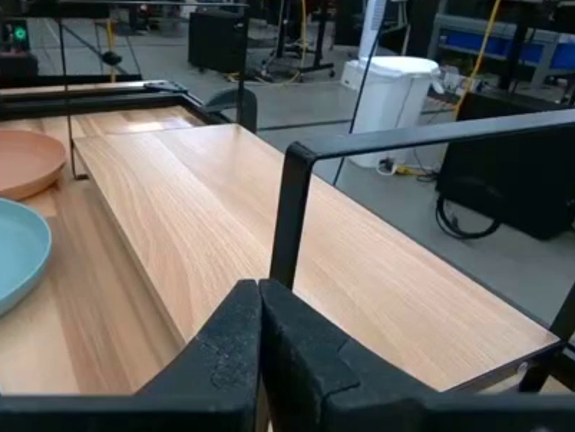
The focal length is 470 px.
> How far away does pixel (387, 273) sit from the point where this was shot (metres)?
0.337 m
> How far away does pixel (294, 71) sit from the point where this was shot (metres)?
5.287 m
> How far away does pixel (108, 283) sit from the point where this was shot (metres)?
0.335 m
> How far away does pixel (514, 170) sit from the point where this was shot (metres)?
2.407 m
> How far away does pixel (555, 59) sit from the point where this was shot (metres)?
3.446 m
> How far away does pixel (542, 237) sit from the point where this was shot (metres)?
2.433 m
